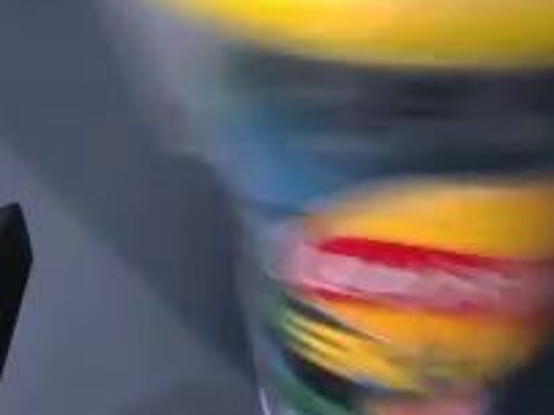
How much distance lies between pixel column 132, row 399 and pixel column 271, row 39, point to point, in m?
0.213 m.
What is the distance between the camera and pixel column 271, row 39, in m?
0.074 m.
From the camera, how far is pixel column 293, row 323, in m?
0.135 m.
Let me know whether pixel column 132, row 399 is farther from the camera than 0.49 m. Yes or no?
No.
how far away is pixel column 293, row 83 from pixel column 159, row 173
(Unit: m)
0.234 m.
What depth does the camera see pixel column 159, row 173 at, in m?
0.310 m.
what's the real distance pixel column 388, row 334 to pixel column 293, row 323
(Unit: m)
0.018 m.
